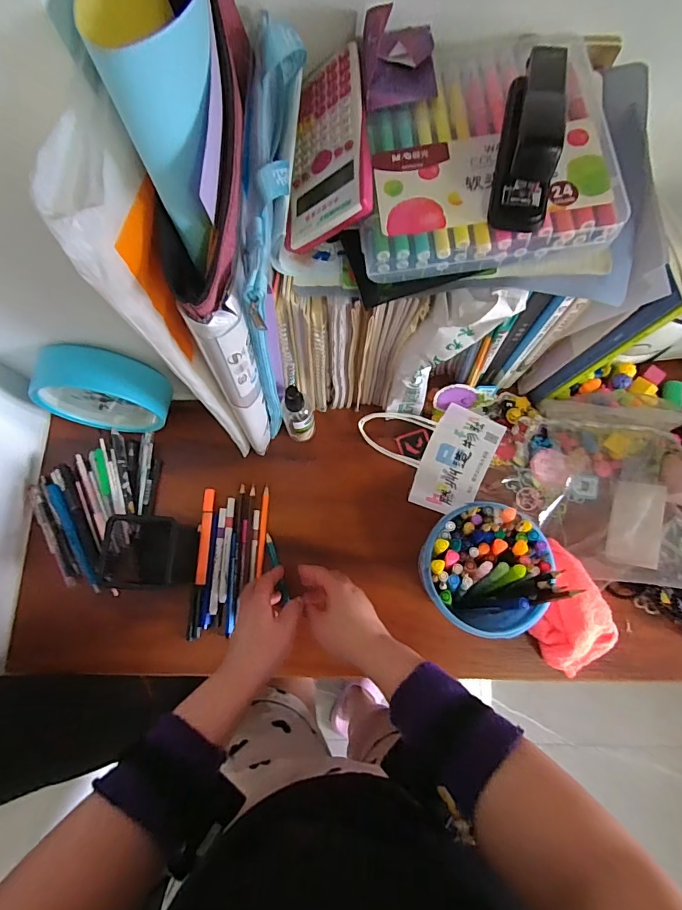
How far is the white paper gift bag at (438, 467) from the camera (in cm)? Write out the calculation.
Endpoints: (358, 428), (506, 428)
Real size ≈ 19.1 cm
Apparent size = 506 − 358 = 148 px
Focal length ≈ 440 px
Distance from the camera = focal length × real size ÷ apparent size = 440 × 19.1 ÷ 148 = 56.8 cm
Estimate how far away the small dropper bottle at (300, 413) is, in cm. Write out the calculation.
Endpoints: (289, 385), (305, 442)
Real size ≈ 7.3 cm
Apparent size = √((305 − 289)² + (442 − 385)²) = 59 px
Distance from the camera = focal length × real size ÷ apparent size = 440 × 7.3 ÷ 59 = 54.4 cm
